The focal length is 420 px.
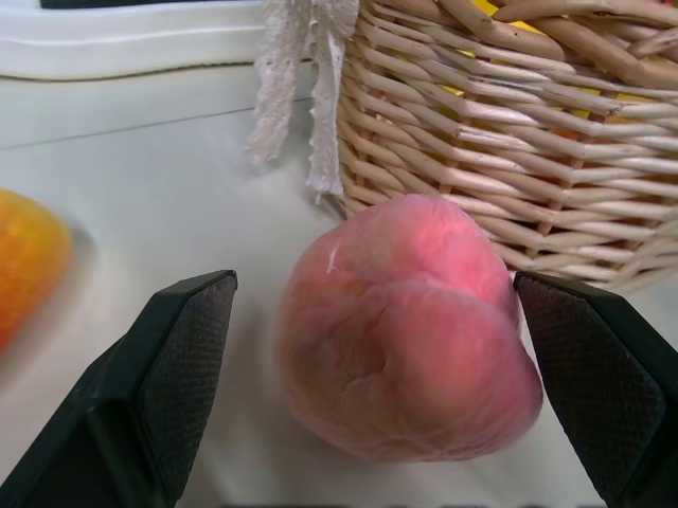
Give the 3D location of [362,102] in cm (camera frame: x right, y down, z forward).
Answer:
(0.8, -5.3, 14.3)

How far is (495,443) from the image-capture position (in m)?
0.075

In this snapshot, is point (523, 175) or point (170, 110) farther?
point (170, 110)

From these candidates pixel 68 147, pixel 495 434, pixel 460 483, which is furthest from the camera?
pixel 68 147

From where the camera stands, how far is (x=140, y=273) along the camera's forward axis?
0.155 metres

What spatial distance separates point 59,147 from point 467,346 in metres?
0.227

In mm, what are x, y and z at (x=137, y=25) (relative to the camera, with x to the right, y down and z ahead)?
(-124, -141, 252)

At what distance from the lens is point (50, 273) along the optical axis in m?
0.130

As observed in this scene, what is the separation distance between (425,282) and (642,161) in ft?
0.286

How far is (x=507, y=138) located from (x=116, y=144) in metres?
0.192

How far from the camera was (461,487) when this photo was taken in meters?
0.106

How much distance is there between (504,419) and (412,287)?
0.091ft

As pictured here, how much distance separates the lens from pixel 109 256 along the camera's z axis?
16.0 cm

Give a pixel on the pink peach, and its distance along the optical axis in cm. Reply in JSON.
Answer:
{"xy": [407, 328], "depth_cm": 7.2}

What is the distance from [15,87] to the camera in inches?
9.91

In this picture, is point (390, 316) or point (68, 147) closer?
point (390, 316)

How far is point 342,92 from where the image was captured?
0.151m

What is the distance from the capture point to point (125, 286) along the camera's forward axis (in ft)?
0.493
